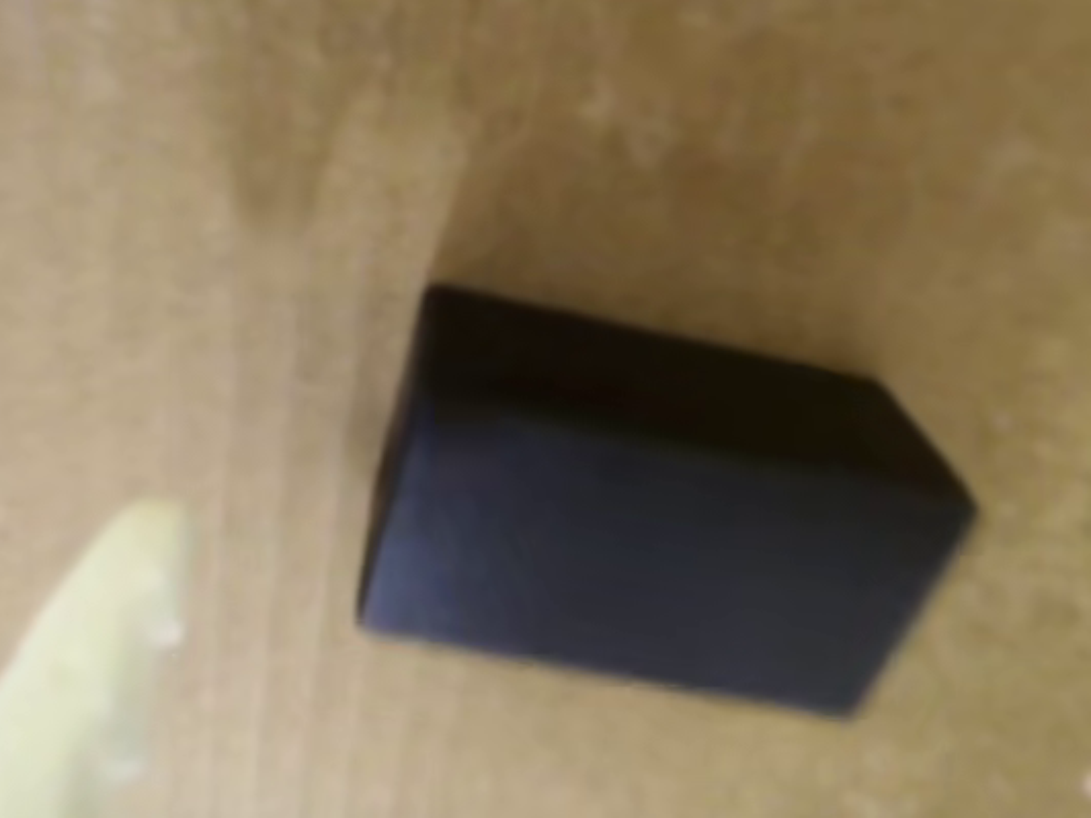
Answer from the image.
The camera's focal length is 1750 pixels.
Operator: Tell me the distance from the viewpoint to the block at (651,523). (in centimeters) No need to be exact. Number only.
Robot: 10
Operator: Give an estimate of the overall length of the block at (651,523). (in centimeters) No need to be exact. Number only.
Robot: 3
Operator: Planning a pinch grasp on the block at (651,523): how wide is it in centimeters? No need to be exact. Number only.
Robot: 2
